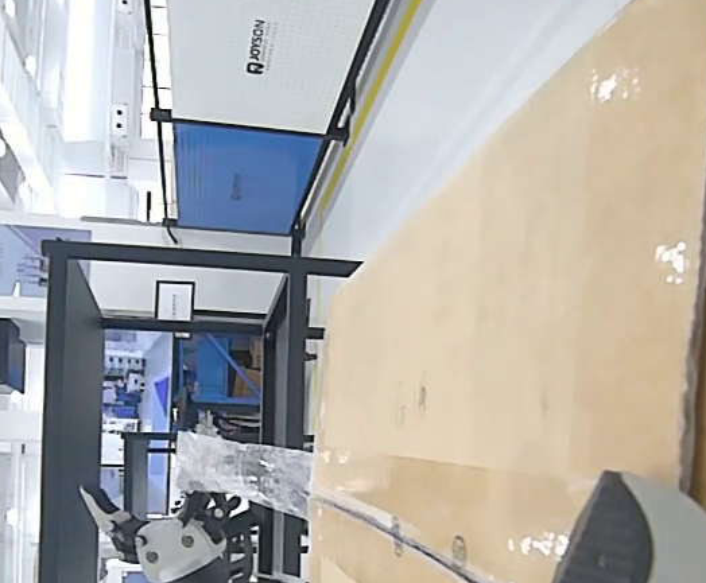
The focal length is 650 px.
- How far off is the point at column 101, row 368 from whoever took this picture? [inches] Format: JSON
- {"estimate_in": 42.4}
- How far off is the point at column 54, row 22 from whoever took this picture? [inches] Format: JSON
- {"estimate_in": 232.5}
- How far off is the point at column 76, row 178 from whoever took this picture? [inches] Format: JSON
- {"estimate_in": 224.0}
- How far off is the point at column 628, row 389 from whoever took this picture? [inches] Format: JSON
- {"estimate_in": 4.6}
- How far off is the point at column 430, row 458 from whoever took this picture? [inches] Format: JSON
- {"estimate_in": 8.2}
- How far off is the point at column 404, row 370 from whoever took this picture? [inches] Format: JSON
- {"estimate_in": 9.7}
